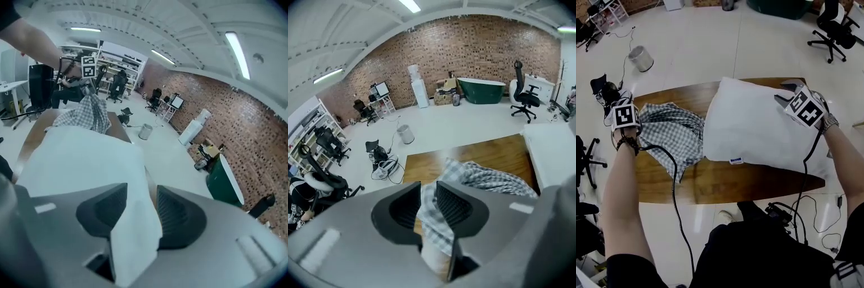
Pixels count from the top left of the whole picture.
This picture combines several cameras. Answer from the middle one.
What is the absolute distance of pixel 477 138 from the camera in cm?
135.9

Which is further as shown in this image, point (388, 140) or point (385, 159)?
point (388, 140)

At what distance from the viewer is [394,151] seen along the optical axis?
162.1 cm

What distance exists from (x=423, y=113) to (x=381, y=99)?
1.797 meters

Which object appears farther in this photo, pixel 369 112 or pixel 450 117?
pixel 369 112

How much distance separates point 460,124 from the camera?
1.715 metres

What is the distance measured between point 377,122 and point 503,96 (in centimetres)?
479.4

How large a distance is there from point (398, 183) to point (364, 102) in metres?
4.398

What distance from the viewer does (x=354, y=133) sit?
3.035 meters

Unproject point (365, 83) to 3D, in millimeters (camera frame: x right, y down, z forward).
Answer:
(-2852, -2583, 2640)

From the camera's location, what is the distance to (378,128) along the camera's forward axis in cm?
257.9

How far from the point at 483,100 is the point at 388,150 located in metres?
2.749

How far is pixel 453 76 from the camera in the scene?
215.5 centimetres

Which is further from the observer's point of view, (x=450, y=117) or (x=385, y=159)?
(x=450, y=117)

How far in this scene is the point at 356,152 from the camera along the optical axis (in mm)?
1977

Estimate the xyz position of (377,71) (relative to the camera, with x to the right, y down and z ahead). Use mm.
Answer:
(-2054, -2742, 2289)

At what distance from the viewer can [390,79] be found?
8.254 ft
